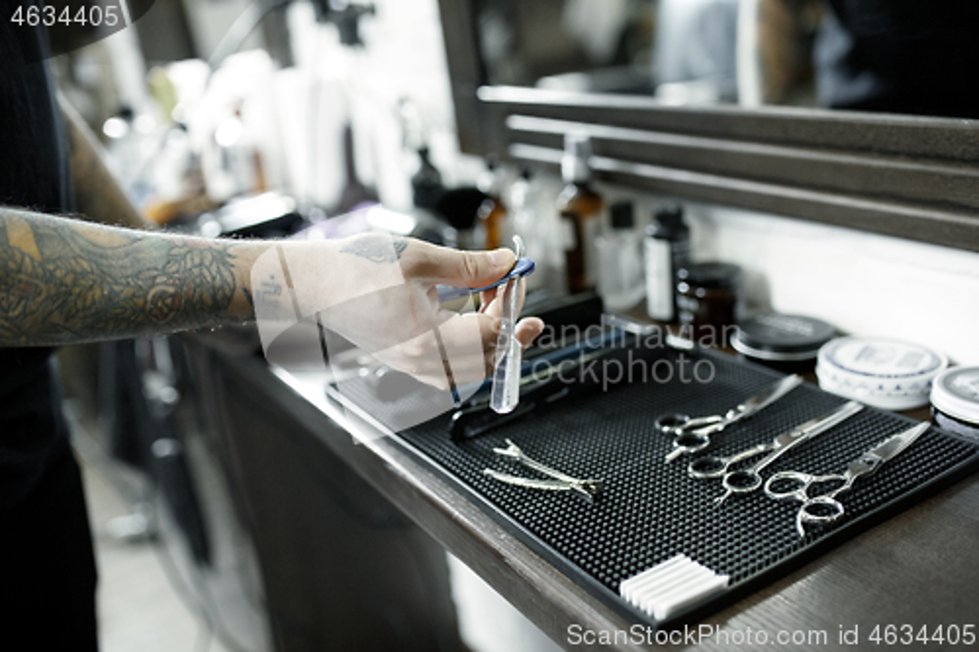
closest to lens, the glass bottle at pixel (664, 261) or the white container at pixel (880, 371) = white container
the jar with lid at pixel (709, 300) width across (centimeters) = 6
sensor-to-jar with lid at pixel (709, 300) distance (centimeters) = 105
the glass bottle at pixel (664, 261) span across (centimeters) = 4
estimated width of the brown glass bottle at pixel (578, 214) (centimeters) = 4
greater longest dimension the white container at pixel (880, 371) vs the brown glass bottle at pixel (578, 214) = brown glass bottle
